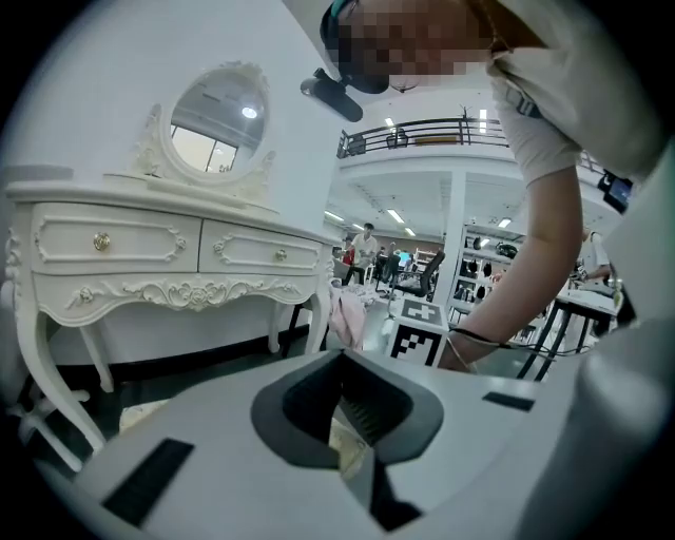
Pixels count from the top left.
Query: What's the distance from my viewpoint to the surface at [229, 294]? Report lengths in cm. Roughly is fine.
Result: 35 cm or so.
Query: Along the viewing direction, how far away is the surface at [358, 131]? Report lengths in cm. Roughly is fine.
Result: The depth is 334 cm.
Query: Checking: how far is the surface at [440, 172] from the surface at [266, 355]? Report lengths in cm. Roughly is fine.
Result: Straight line: 325 cm.
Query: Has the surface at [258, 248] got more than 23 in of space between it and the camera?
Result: No
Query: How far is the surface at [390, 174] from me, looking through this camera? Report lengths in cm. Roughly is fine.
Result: Maybe 266 cm.
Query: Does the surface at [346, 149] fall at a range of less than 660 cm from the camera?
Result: Yes
